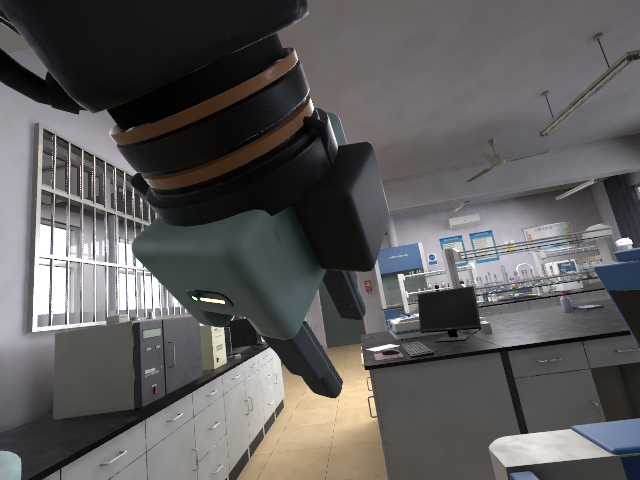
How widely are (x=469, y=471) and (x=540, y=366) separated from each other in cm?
68.6

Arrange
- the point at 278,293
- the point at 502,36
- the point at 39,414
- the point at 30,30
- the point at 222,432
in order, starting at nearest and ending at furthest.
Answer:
the point at 30,30 < the point at 278,293 < the point at 39,414 < the point at 222,432 < the point at 502,36

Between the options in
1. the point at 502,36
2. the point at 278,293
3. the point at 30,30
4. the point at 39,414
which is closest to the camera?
the point at 30,30

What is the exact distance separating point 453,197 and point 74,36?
5895mm

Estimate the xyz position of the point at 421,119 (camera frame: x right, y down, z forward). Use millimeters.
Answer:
(1241, -1474, 3768)

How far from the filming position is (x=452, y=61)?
2860 millimetres

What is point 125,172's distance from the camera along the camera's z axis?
2.763 meters

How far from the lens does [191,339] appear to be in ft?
6.902

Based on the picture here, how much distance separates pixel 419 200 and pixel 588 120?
8.453 feet

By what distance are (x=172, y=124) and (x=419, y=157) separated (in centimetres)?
520.6

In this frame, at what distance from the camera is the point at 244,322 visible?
3.921 meters

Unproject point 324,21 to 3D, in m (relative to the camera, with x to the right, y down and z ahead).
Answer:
(0.033, -1.596, 2.251)

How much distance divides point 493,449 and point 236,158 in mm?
606

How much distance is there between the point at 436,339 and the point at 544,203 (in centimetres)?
810.9

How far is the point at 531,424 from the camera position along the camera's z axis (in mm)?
1658

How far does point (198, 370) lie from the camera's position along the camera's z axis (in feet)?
6.969

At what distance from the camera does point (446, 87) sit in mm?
3226

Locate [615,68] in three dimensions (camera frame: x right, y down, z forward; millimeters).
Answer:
(2565, -1489, 2674)

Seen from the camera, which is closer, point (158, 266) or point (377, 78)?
point (158, 266)

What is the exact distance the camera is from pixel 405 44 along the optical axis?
2.577 m

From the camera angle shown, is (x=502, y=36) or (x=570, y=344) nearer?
(x=570, y=344)

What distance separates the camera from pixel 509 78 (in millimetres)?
3239

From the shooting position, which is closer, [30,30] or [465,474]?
[30,30]
